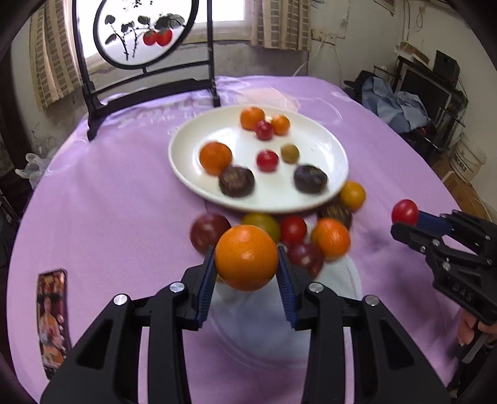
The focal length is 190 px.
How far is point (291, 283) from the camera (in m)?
0.081
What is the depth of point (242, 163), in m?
0.266
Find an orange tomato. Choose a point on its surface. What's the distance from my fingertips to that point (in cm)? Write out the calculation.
Where the fingertips would meet: pixel (245, 254), depth ≈ 13.1 cm
Orange tomato: pixel (246, 257), depth ≈ 9.6 cm
Forward = object depth - fingertip depth = 9.6 - 13.1 = -3.5 cm
Right of the fingertips ≈ 0.1 cm
Down from the fingertips ≈ -0.7 cm
Total distance = √(forward² + right² + down²) = √((-3.5)² + 0.1² + (-0.7)²) = 3.6 cm
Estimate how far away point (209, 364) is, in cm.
11.9
